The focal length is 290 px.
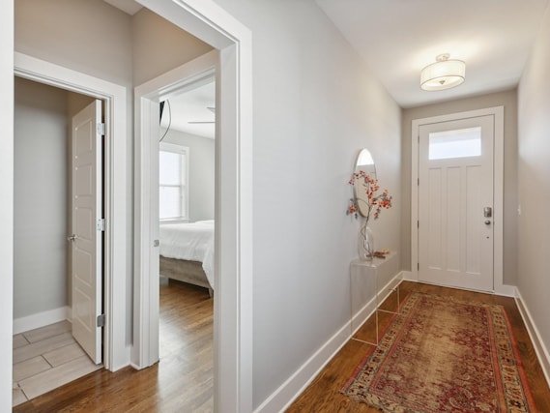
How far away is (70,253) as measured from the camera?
3013 mm

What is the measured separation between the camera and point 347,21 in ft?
7.70

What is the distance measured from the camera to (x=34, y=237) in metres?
2.81

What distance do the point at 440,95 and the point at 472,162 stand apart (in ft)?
3.26

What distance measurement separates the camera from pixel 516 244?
3.70 m

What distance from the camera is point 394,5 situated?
2.14 m

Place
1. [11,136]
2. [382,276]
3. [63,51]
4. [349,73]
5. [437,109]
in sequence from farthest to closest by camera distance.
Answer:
[437,109]
[382,276]
[349,73]
[63,51]
[11,136]

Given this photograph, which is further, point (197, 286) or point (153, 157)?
point (197, 286)

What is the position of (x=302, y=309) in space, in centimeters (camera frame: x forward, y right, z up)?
(194, 18, -68)

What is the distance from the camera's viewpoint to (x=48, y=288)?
292 cm

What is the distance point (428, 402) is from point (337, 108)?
7.07ft

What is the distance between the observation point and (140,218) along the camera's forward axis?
7.02ft

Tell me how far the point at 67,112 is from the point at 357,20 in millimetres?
2934

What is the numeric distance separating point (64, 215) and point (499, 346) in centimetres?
425

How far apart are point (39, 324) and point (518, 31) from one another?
5095 mm

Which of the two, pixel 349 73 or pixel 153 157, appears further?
pixel 349 73

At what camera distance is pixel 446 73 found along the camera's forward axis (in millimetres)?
2683

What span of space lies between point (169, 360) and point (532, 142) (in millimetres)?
3664

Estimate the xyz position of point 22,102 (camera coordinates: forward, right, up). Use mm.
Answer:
(2724, -2377, 983)

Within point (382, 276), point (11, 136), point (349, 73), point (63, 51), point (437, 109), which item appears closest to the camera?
point (11, 136)

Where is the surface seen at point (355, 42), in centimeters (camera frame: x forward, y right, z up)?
(265, 73, 149)

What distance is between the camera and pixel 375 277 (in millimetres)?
2660

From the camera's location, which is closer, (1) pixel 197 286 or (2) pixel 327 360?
(2) pixel 327 360
